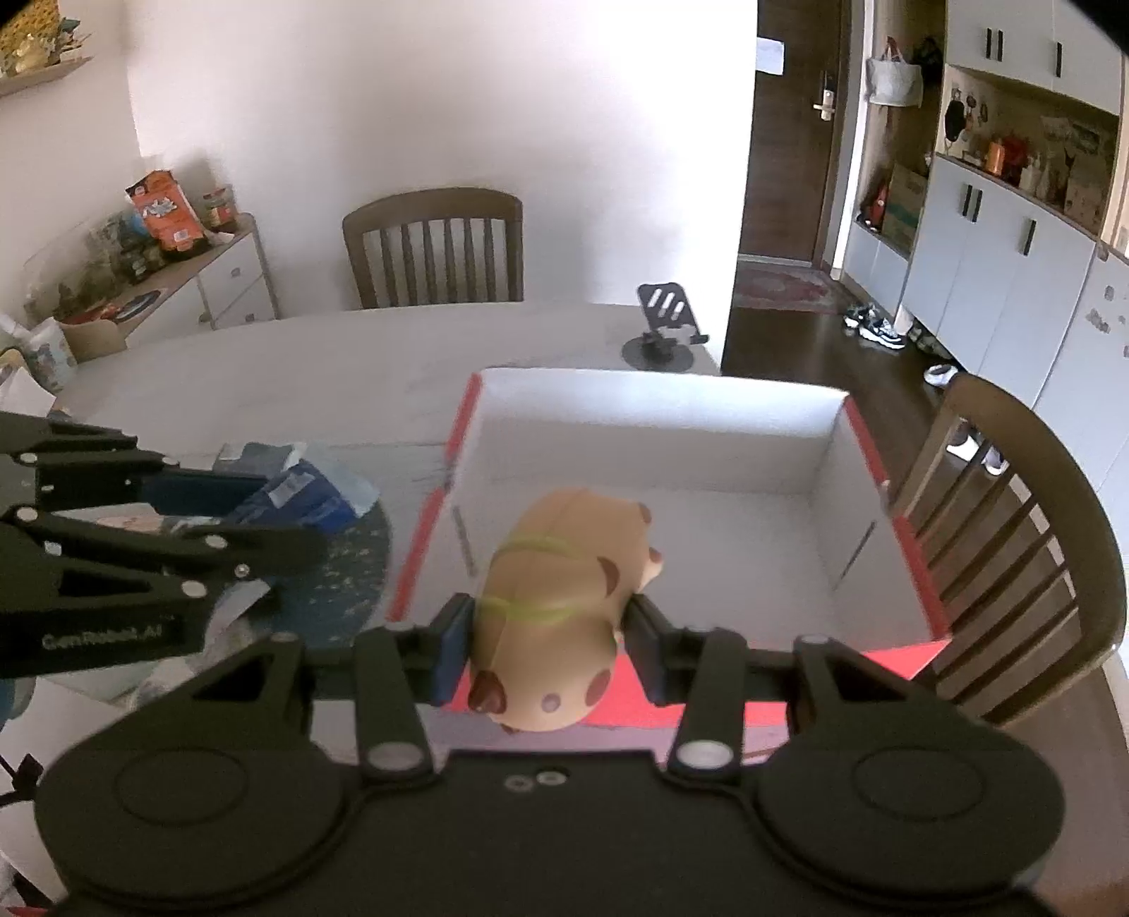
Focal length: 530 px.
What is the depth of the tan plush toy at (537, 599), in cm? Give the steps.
True span ≈ 3.5 cm
Opposite edges: (485, 576), (620, 637)
Apparent span = √((620 − 485)² + (637 − 576)²) = 148 px
Distance from the camera = focal length × true span ÷ apparent span = 530 × 3.5 ÷ 148 = 12.5 cm
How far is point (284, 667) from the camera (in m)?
0.071
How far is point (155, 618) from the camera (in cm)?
10.2
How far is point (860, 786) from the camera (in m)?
0.044
